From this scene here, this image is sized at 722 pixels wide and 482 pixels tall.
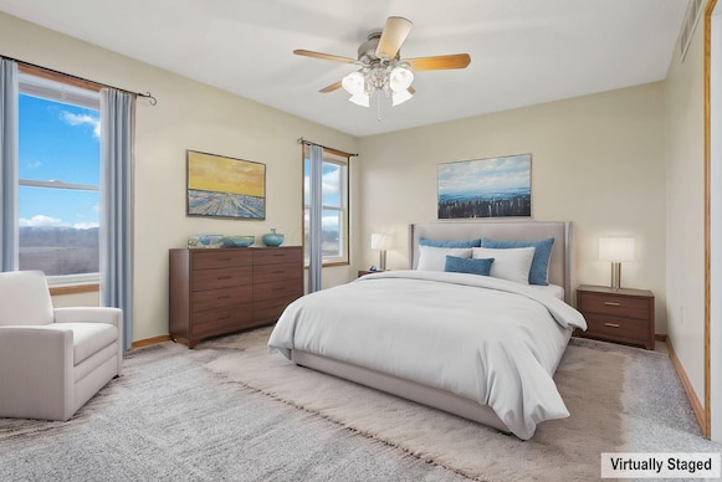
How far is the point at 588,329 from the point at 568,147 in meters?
2.06

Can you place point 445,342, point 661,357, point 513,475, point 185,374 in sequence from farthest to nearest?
point 661,357 > point 185,374 > point 445,342 > point 513,475

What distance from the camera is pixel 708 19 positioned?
2029 mm

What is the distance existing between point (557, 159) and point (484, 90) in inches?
49.4

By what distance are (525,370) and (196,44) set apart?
135 inches

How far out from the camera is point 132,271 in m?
3.37

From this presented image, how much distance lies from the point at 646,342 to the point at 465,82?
10.1 feet

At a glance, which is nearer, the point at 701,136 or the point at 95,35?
the point at 701,136

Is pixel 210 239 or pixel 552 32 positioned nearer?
pixel 552 32

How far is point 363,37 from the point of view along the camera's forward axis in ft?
9.79

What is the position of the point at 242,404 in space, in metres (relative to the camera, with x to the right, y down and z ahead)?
(-0.76, 1.05, 2.37)

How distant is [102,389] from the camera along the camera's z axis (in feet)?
8.25

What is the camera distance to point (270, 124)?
470 centimetres

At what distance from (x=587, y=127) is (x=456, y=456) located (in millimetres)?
3960

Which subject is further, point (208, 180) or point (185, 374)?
point (208, 180)

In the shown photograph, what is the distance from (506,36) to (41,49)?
3699 millimetres

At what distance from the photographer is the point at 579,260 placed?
4332mm

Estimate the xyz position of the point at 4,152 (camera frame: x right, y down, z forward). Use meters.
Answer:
(-2.60, -0.65, 2.59)

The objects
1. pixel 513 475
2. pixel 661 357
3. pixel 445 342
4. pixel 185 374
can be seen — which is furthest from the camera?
pixel 661 357

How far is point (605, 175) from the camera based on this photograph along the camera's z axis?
165 inches

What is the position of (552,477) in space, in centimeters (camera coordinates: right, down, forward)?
(85, 105, 169)

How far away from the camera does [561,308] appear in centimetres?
302

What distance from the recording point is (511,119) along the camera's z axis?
473 cm
